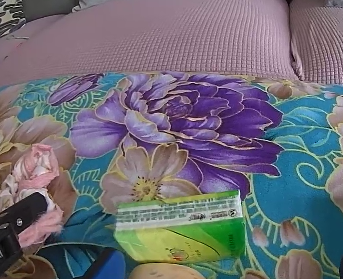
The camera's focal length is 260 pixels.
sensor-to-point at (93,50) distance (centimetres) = 41
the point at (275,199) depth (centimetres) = 16
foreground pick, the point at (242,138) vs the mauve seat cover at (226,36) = point at (242,138)
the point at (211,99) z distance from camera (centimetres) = 24
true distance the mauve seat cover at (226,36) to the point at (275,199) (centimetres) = 29
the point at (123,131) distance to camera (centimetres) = 24
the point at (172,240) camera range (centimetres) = 11
